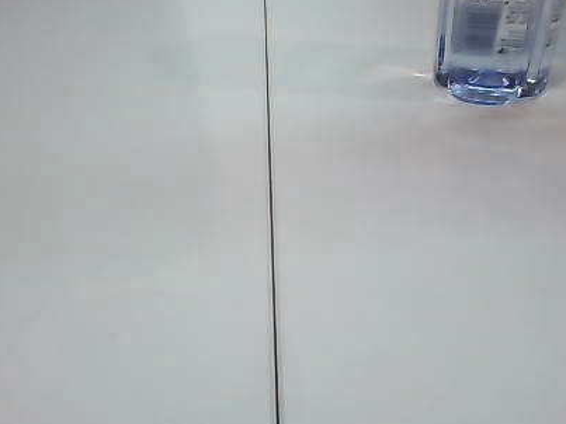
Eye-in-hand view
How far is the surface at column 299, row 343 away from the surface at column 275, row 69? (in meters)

0.213

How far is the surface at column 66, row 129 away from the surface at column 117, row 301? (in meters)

0.146

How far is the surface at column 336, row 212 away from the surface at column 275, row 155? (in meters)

0.056

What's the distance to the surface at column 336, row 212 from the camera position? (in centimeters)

29.8

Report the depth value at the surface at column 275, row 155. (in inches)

13.2

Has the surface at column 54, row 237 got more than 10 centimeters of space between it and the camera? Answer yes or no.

yes

